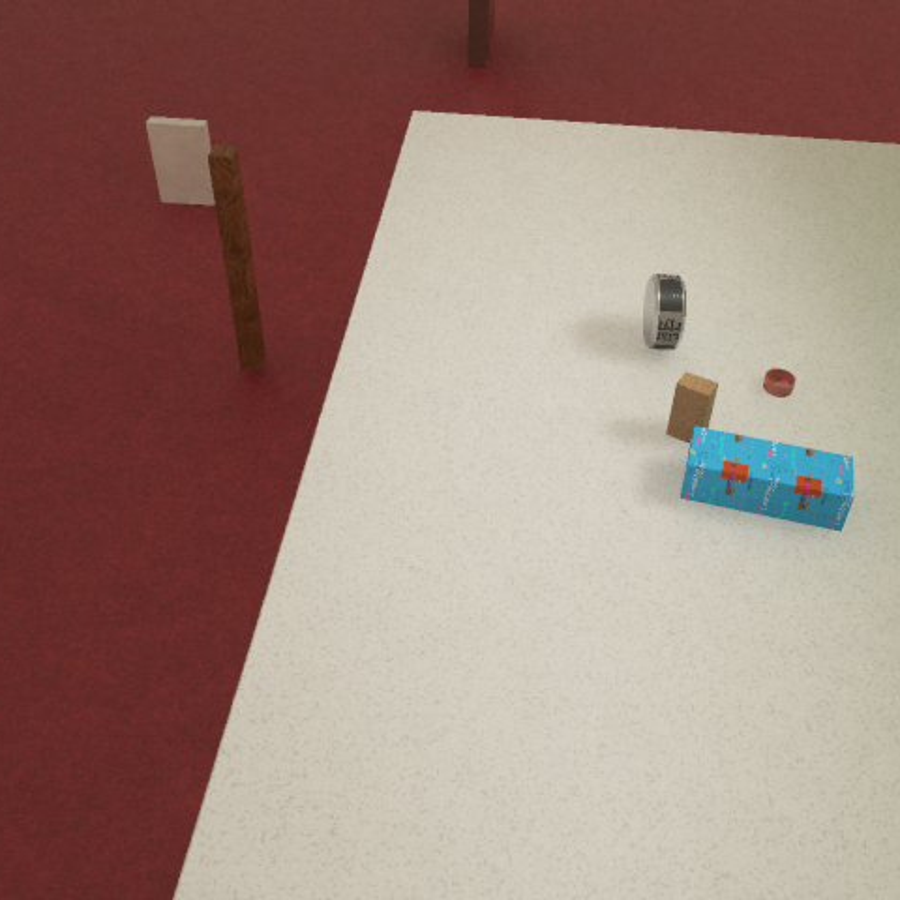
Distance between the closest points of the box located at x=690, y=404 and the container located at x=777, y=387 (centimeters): 11
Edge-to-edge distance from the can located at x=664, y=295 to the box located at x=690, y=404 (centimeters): 10
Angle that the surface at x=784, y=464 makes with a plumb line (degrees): 90
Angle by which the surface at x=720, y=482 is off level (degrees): 90
